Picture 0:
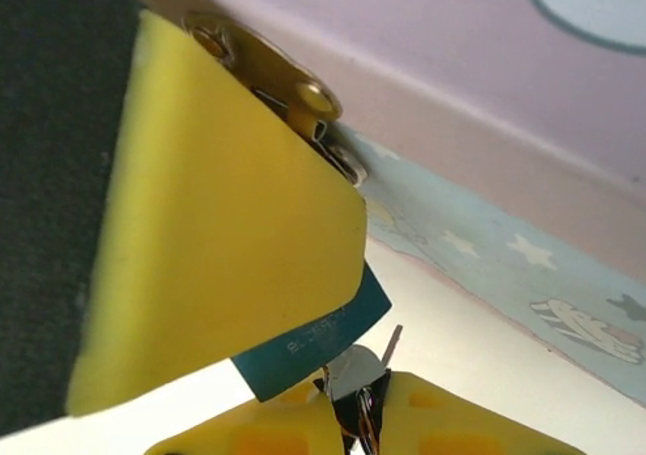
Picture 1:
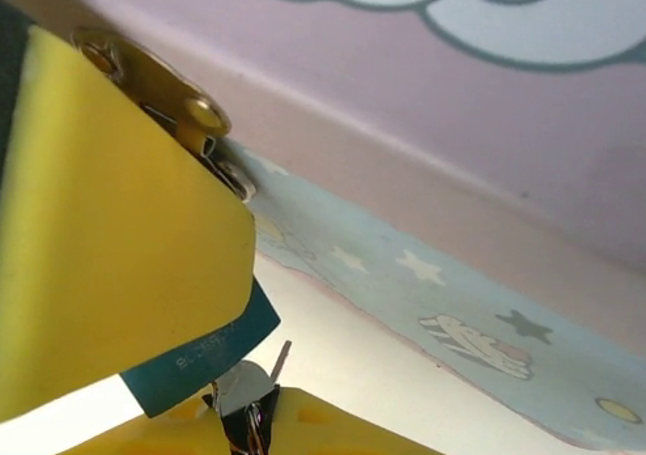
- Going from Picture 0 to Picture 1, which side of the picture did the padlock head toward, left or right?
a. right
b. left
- b
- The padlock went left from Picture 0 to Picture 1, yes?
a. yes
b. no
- a
